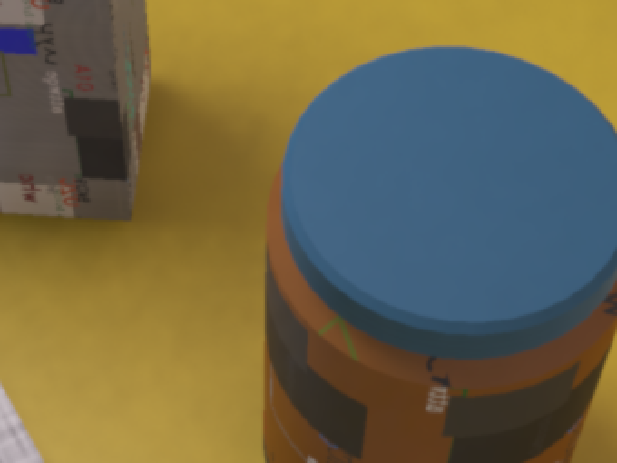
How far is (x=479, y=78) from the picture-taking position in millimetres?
407

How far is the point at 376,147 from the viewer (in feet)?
1.30

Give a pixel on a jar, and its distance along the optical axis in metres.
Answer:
(440, 307), 0.372 metres

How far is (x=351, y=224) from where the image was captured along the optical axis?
0.38 metres

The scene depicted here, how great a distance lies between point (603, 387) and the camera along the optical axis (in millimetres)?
524

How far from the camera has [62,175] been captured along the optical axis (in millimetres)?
528

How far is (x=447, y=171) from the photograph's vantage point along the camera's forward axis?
39.2cm

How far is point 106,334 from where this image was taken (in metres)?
0.53

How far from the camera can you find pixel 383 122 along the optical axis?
399mm
